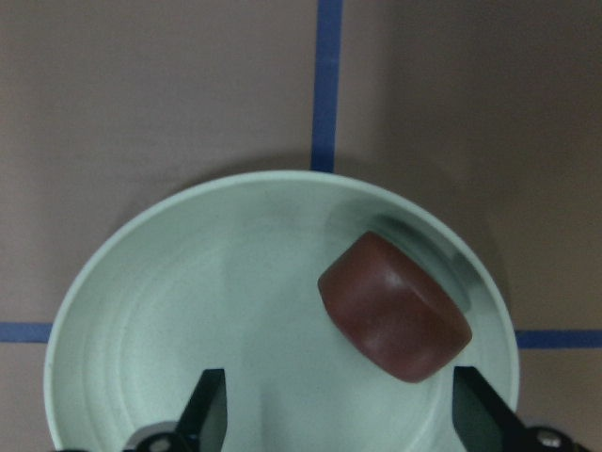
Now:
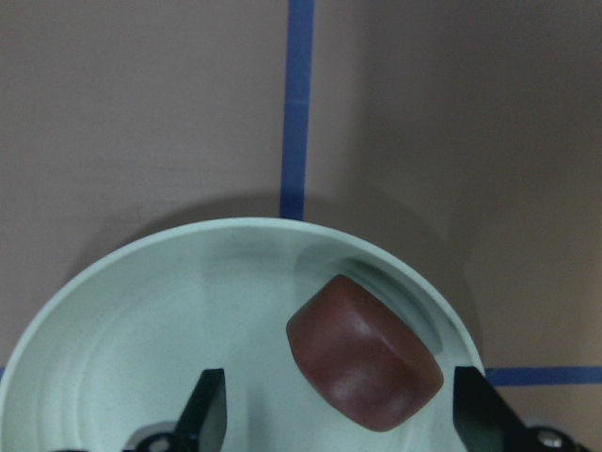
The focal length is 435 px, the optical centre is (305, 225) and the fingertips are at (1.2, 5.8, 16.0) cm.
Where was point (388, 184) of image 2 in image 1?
[418, 142]
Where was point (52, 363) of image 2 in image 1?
[96, 318]
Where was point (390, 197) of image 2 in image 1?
[420, 156]
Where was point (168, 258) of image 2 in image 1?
[204, 214]
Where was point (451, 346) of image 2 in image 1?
[479, 305]
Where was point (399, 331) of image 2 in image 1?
[429, 285]
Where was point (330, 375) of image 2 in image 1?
[362, 325]
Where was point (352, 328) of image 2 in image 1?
[383, 278]
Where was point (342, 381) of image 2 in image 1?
[374, 330]
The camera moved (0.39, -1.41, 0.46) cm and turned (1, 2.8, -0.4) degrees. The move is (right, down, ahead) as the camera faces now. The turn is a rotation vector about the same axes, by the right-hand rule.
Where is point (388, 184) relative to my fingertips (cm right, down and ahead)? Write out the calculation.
Match in image 1: (418, 142)
Lens distortion: small
With the camera's turn undone = (418, 142) rotated by (-1, -2.8, 0.4) degrees = (396, 151)
Disparity in y = 151 − 184 = -33 px
Pixels from centre = 151 − 225 = -74 px
Depth = (focal length × move down − pixels from centre × move ahead) / disparity = (435 × (-1.41) − (-74) × 0.46) / (-33) = (-613.35 − (-34.04)) / (-33) = -579.31 / (-33) = 17.6 cm
Right of the camera = (x − centre x) × depth / focal length = (388 − 305) × 17.6 / 435 = 3.4 cm
Down from the camera = (y − centre y) × depth / focal length = (184 − 225) × 17.6 / 435 = -1.7 cm
Offset = (right, down, depth) − fingertips = (3.4, -1.7, 17.6) − (1.2, 5.8, 16.0) = (2.2, -7.5, 1.6) cm
Would the fingertips close on that exact spot? no
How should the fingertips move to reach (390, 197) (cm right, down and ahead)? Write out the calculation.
Match in image 1: (420, 156)
Lens distortion: small
With the camera's turn undone = (420, 156) rotated by (-1, -2.8, 0.4) degrees = (398, 165)
Disparity in y = 165 − 197 = -32 px
Pixels from centre = 165 − 225 = -60 px
Depth = (focal length × move down − pixels from centre × move ahead) / disparity = (435 × (-1.41) − (-60) × 0.46) / (-32) = (-613.35 − (-27.6)) / (-32) = -585.75 / (-32) = 18.3 cm
Right of the camera = (x − centre x) × depth / focal length = (390 − 305) × 18.3 / 435 = 3.6 cm
Down from the camera = (y − centre y) × depth / focal length = (197 − 225) × 18.3 / 435 = -1.2 cm
Offset = (right, down, depth) − fingertips = (3.6, -1.2, 18.3) − (1.2, 5.8, 16.0) = (2.4, -7.0, 2.3) cm
Would the fingertips close on that exact spot? no
